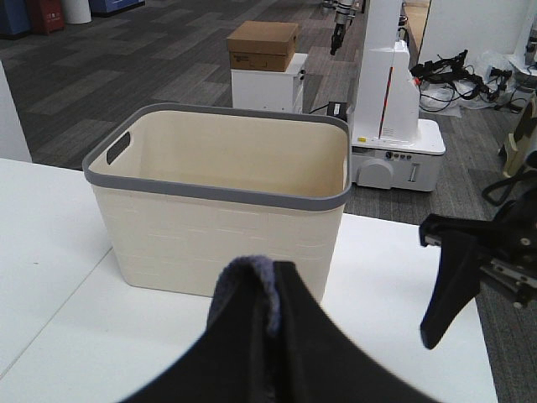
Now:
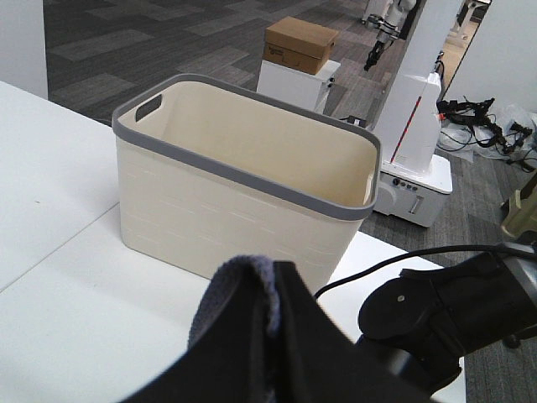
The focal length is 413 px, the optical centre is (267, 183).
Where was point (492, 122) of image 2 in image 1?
[470, 73]
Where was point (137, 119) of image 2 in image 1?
[109, 162]
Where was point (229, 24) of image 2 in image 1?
[193, 42]
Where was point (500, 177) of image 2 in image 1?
[491, 125]
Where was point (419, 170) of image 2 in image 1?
[409, 138]
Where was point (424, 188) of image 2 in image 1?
[417, 154]
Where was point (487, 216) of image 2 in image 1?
[486, 166]
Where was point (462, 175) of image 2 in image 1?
[454, 132]
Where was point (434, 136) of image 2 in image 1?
[414, 101]
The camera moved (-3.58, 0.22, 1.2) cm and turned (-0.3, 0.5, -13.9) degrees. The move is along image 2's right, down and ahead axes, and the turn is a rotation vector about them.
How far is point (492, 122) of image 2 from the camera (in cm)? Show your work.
Match in image 1: (470, 73)
Lens distortion: small
With the camera's turn undone = (470, 73) rotated by (0.3, -0.5, 13.9) degrees = (486, 123)
Disparity in x = 486 - 492 = -6 px, too small to triangulate
Depth by eye ≈ 349.8 cm
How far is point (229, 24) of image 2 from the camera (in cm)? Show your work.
Match in image 1: (193, 42)
Lens distortion: small
With the camera's turn undone = (193, 42) rotated by (0.3, -0.5, 13.9) degrees = (226, 25)
Disparity in x = 226 - 229 = -3 px, too small to triangulate
Depth by eye ≈ 475.8 cm
